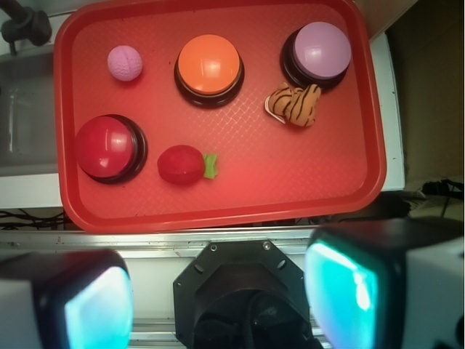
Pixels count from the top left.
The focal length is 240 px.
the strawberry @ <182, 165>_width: 4.3 cm.
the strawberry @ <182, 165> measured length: 6.6 cm.
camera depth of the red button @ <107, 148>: 26.3 cm.
